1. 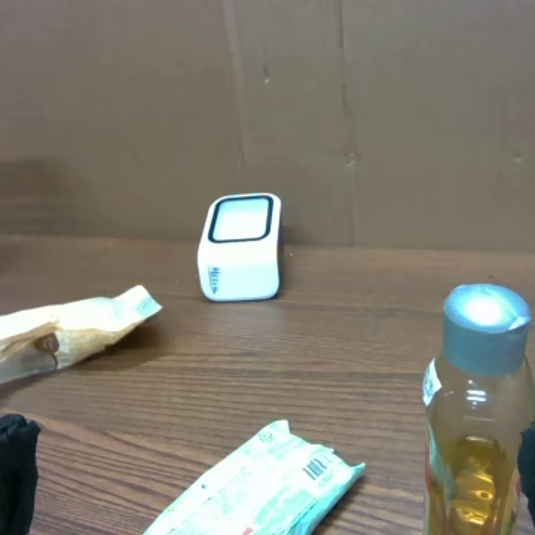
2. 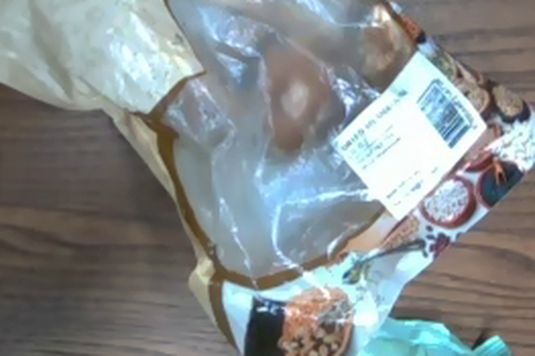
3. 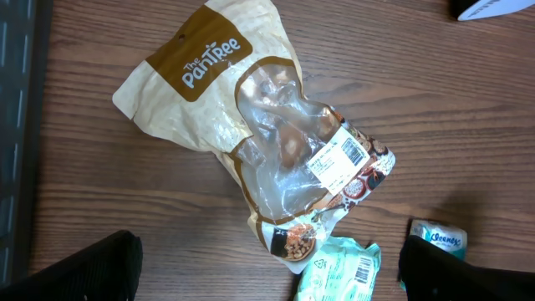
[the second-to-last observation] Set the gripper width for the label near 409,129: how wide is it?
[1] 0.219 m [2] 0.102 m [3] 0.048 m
3
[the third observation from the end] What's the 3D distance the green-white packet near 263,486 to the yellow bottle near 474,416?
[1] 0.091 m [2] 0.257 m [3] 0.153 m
3
